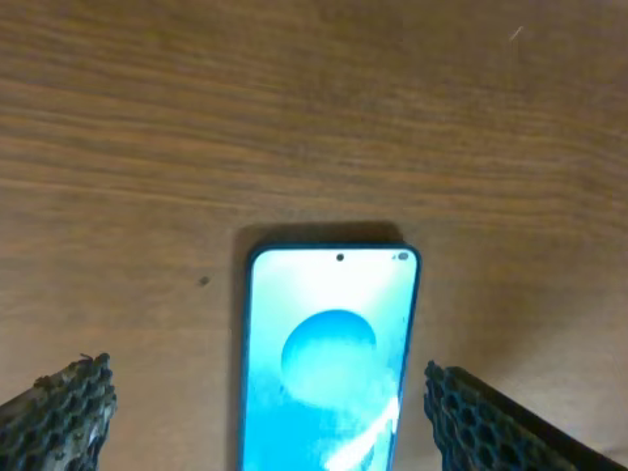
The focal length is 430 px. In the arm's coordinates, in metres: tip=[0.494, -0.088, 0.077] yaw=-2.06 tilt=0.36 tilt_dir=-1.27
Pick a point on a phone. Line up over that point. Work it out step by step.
Phone: at (331, 295)
Going straight down, the gripper lands at: (223, 278)
Gap right in the picture ≈ 0.044 m
Gap up in the picture ≈ -0.007 m
Picture right, in the arm's axes = (cos(yaw), sin(yaw)) = (cos(-2.06), sin(-2.06)) = (-0.470, -0.883)
Picture up, in the arm's axes = (-sin(yaw), cos(yaw)) = (0.883, -0.470)
Move = gap right × picture right + gap up × picture up = 0.044 × (-0.470, -0.883) + (-0.007) × (0.883, -0.470) = (-0.027, -0.036) m
Goal = tip + move = (0.494, -0.088) + (-0.027, -0.036) = (0.467, -0.124) m
Length of the move = √((-0.027)² + (-0.036)²) = 0.045 m
Lined up already (within 0.02 m)? 0.045 ≥ 0.02, so no
